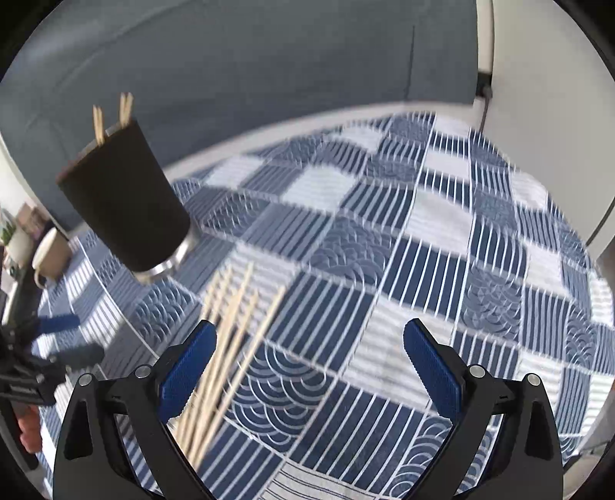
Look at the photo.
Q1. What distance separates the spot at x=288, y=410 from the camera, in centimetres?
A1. 14.7

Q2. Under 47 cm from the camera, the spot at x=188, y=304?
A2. Yes

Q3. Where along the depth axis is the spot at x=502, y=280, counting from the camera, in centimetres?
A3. 17.5

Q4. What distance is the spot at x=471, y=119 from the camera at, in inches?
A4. 18.9

